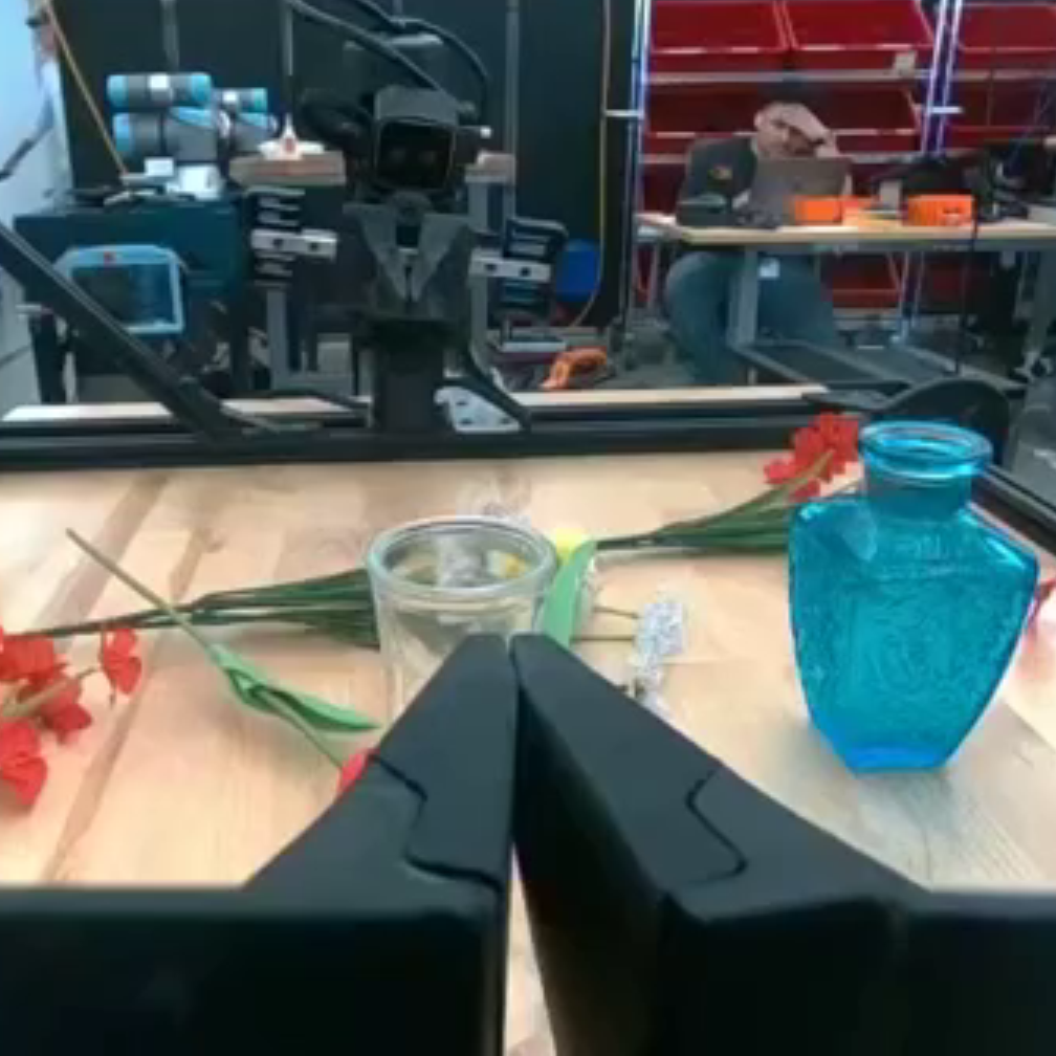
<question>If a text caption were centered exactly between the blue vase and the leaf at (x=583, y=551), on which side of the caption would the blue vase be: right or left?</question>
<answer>Right</answer>
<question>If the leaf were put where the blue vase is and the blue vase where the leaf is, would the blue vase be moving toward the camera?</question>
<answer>No</answer>
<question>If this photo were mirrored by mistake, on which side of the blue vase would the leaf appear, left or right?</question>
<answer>Right</answer>
